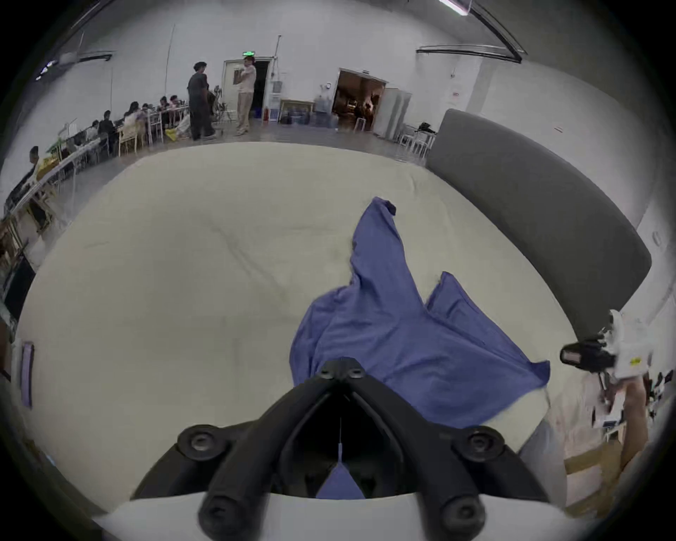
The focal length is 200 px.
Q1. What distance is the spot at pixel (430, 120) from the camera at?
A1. 5.738 metres.

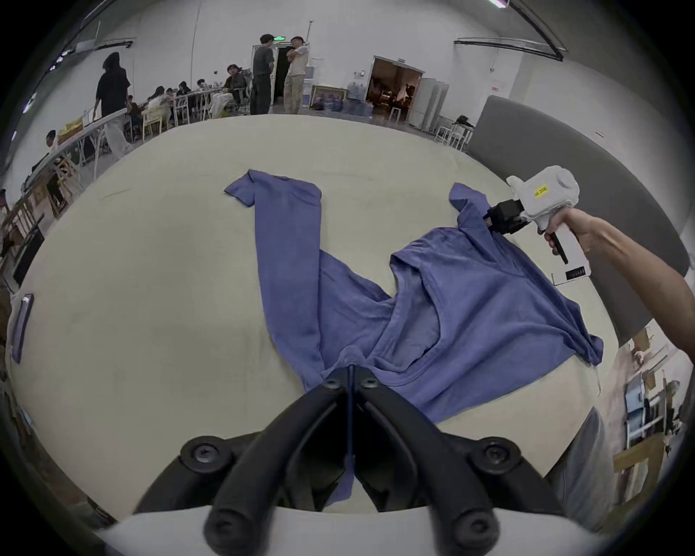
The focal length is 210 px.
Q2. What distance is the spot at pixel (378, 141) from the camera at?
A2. 0.686 metres.

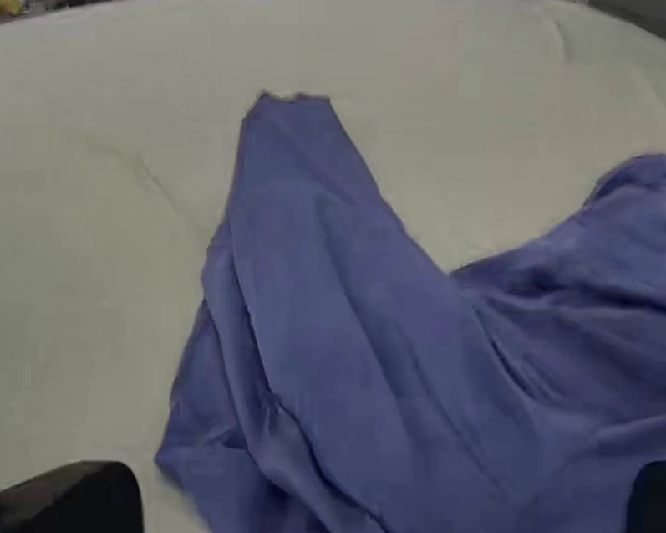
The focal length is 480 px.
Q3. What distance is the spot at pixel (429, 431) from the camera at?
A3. 0.211 metres.

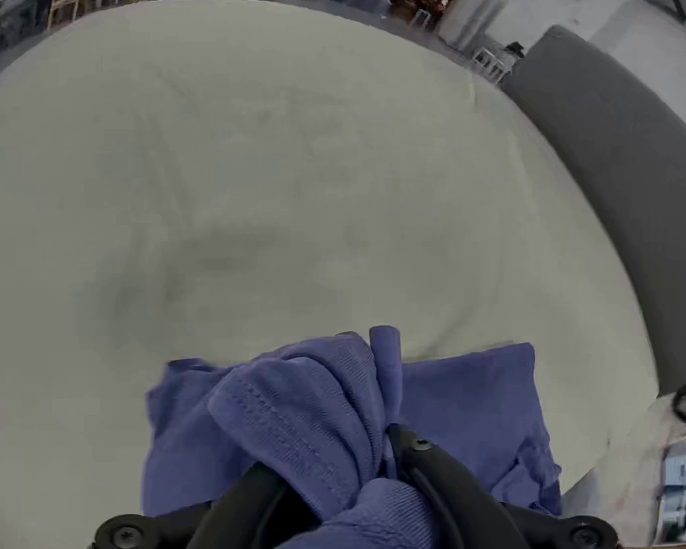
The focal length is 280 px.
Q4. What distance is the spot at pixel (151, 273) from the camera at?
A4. 0.195 metres.

